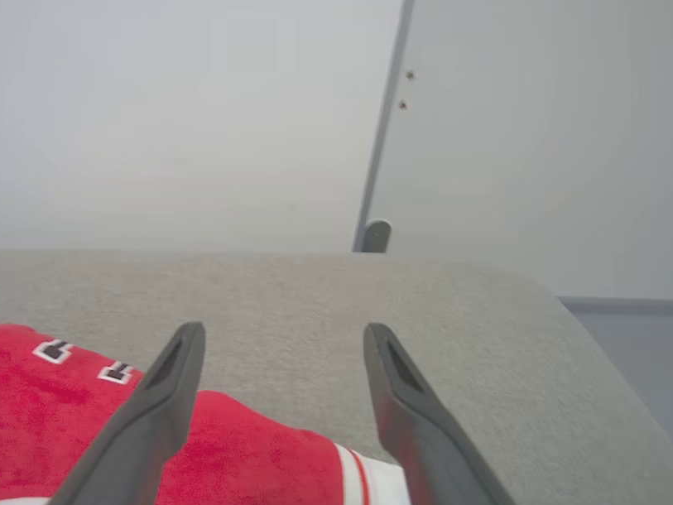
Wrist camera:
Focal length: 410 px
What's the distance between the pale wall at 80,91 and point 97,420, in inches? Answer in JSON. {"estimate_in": 16.6}
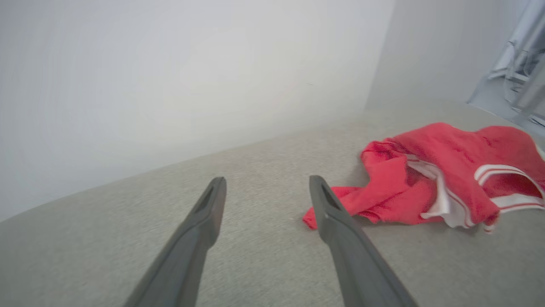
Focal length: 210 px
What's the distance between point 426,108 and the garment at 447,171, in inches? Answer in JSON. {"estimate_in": 15.5}
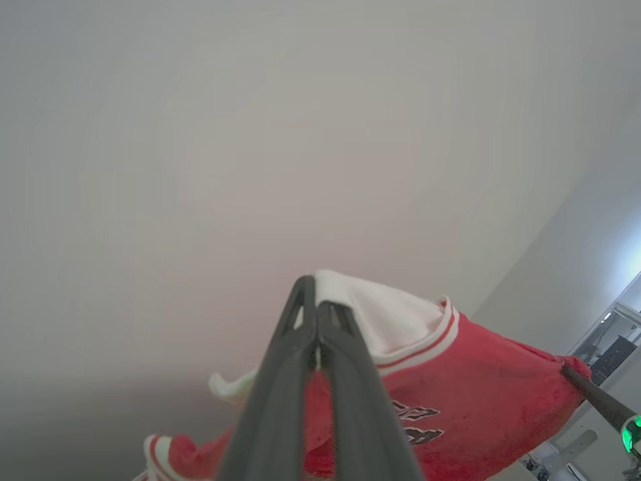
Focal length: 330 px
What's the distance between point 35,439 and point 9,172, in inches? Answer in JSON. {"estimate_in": 10.7}
